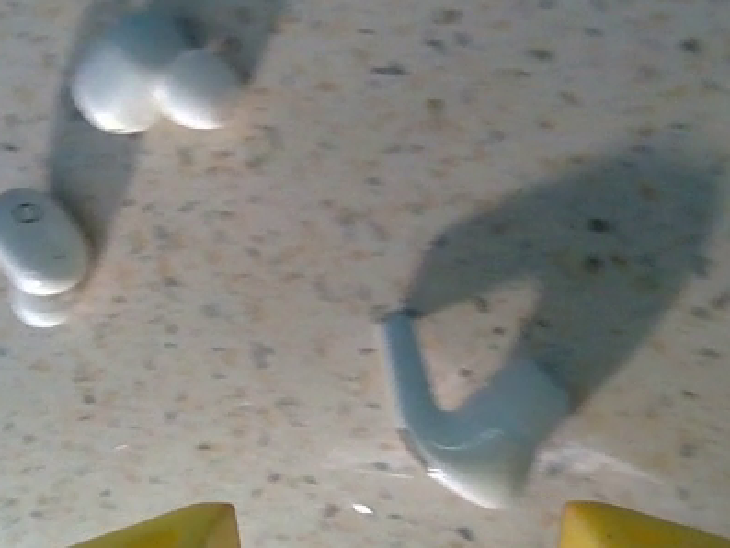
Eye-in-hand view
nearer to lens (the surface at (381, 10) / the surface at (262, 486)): the surface at (381, 10)
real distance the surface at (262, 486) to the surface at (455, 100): 8.1 centimeters
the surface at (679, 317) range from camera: 9.6 centimeters
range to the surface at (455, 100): 10.4 centimeters
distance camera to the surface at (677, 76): 9.0 centimeters
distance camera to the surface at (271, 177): 12.1 centimeters
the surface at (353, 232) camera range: 11.6 centimeters
